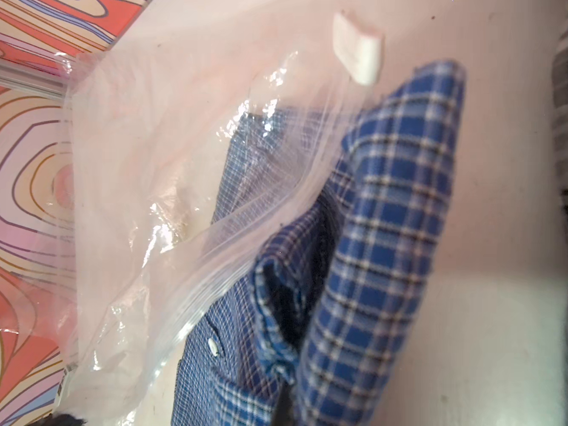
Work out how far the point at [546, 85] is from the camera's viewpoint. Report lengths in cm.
11 centimetres
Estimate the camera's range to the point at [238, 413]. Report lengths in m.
0.14 metres
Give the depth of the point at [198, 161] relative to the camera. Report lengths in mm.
287 millimetres
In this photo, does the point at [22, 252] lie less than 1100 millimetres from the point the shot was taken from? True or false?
True
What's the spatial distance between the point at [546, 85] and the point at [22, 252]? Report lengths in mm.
782 millimetres
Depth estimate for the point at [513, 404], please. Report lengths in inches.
5 inches
